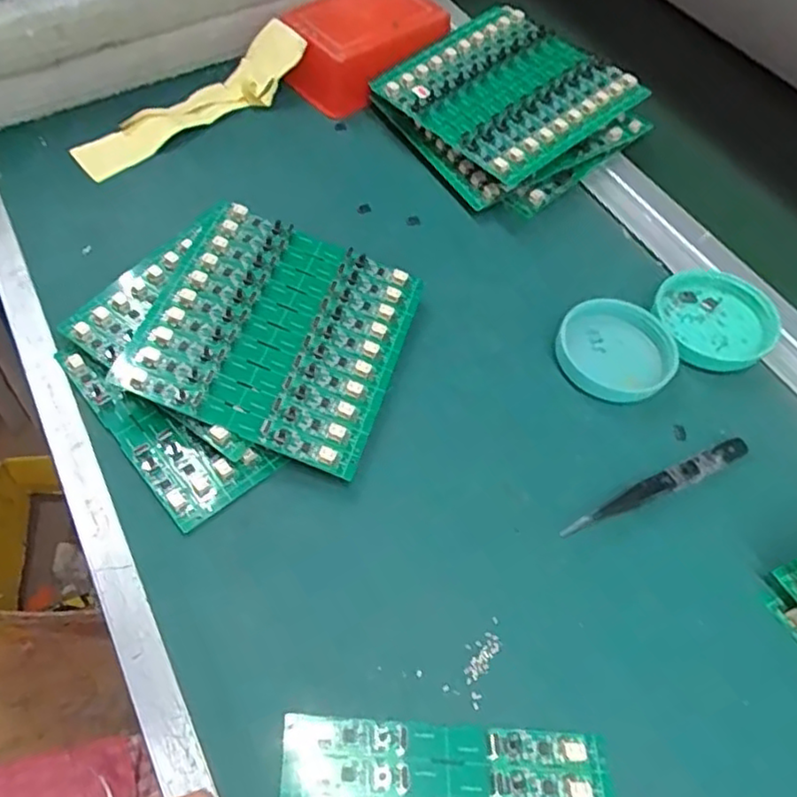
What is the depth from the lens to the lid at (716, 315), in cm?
38.9
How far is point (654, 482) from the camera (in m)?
0.330
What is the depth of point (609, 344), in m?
0.370
